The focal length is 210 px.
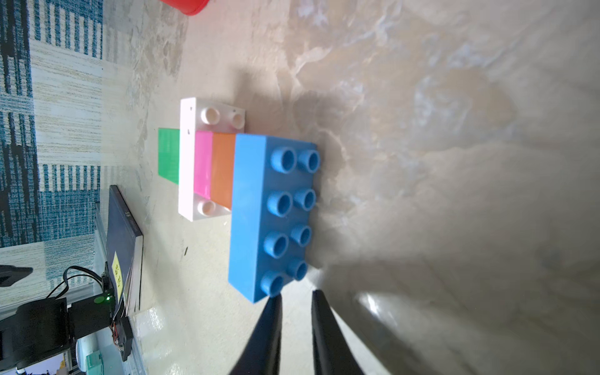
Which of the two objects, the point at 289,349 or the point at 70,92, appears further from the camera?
the point at 70,92

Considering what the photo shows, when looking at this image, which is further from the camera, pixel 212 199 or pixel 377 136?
pixel 212 199

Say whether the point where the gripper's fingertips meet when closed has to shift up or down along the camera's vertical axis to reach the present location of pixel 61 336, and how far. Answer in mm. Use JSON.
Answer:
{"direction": "down", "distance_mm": 191}

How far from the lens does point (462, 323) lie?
0.225ft

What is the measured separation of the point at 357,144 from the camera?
89mm

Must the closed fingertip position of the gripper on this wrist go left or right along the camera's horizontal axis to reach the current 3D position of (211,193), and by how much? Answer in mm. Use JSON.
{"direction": "left", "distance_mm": 45}

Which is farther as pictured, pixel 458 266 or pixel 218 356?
pixel 218 356

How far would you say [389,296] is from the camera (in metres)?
0.083

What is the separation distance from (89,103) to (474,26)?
2.380 feet

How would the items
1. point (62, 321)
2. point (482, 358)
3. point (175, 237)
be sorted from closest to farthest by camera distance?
point (482, 358) → point (175, 237) → point (62, 321)

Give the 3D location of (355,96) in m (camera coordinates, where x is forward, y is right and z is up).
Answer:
(0.088, 0.025, 0.035)

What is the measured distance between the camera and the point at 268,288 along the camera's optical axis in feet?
0.270

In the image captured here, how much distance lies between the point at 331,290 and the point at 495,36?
104 millimetres

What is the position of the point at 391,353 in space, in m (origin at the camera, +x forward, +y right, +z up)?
(0.084, 0.038, -0.062)

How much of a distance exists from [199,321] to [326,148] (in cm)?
19.4

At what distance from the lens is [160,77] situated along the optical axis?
0.762 ft

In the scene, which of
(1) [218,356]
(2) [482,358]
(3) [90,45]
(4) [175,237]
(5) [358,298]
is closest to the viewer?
(2) [482,358]

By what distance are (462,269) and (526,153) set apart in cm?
3.6

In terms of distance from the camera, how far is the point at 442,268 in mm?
71

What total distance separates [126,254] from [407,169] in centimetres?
40.6

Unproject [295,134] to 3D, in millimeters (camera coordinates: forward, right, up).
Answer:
(110, 0, 25)

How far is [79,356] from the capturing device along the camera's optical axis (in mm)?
623

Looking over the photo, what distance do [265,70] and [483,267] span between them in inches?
5.07

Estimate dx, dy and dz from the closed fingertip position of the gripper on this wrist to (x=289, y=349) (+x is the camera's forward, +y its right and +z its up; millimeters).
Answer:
(26, -5, -37)

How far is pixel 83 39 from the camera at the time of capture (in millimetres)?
460

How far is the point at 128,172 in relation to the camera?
0.338 meters

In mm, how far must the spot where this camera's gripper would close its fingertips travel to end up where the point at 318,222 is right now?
37
